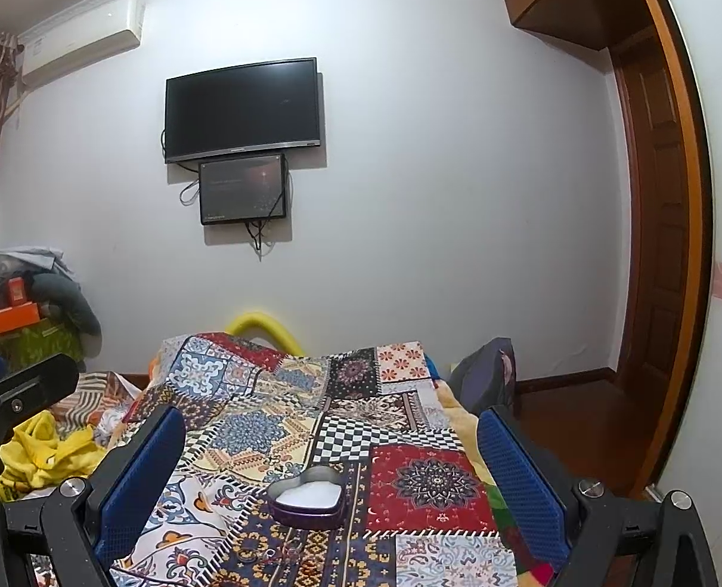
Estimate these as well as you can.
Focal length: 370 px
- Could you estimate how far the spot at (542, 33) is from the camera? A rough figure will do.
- Approximately 1.49 meters
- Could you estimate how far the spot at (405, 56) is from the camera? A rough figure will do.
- Approximately 1.50 meters
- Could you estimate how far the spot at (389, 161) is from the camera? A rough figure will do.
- Approximately 1.59 meters
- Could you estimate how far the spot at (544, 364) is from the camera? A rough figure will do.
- Approximately 1.86 meters
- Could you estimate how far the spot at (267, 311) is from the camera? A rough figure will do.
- Approximately 1.67 meters
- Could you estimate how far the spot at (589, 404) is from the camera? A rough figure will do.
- Approximately 1.68 meters
